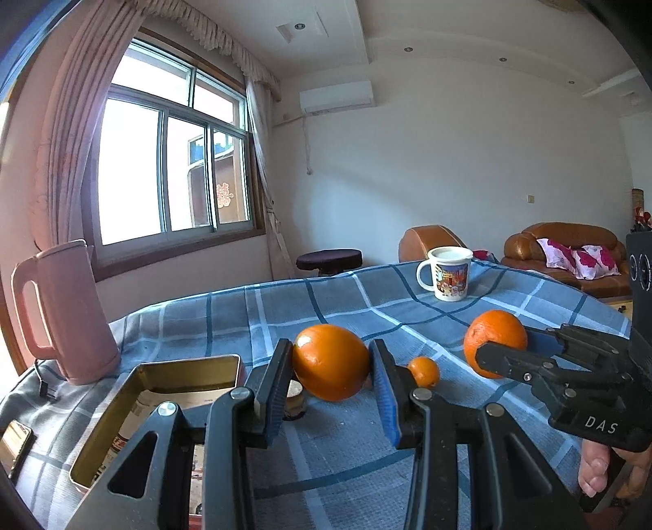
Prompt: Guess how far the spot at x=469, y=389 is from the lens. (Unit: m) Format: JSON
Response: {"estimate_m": 0.22}

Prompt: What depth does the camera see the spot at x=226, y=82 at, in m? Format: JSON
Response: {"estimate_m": 1.62}

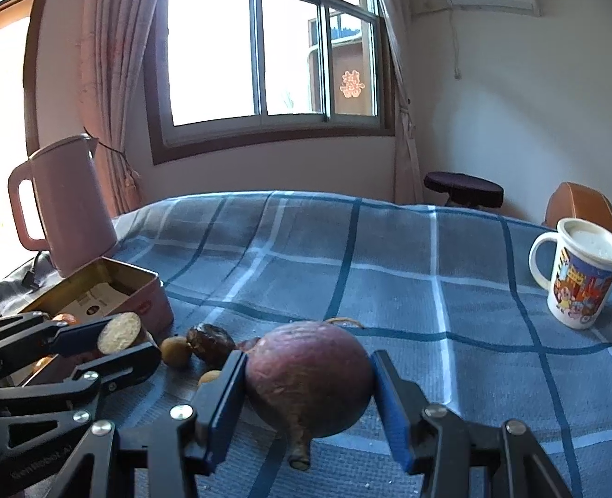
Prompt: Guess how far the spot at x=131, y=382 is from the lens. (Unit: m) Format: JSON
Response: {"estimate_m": 0.11}

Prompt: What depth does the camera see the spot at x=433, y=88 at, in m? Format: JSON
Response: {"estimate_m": 2.04}

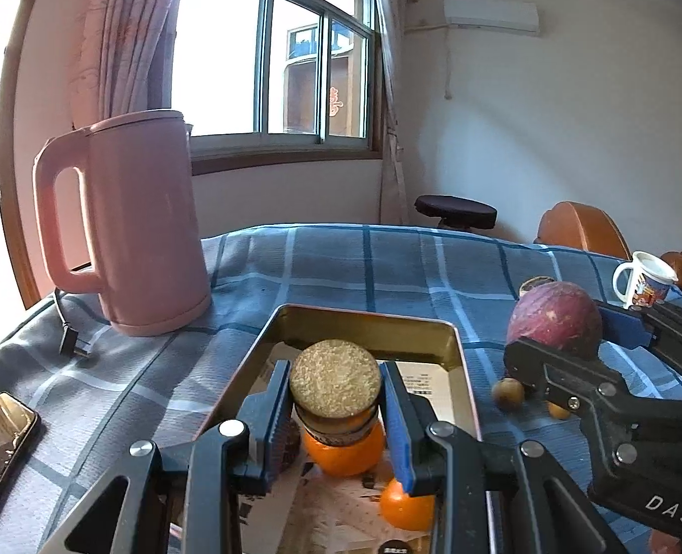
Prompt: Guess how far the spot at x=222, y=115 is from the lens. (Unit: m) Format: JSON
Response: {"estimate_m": 1.17}

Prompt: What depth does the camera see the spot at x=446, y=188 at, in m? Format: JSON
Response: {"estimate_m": 2.50}

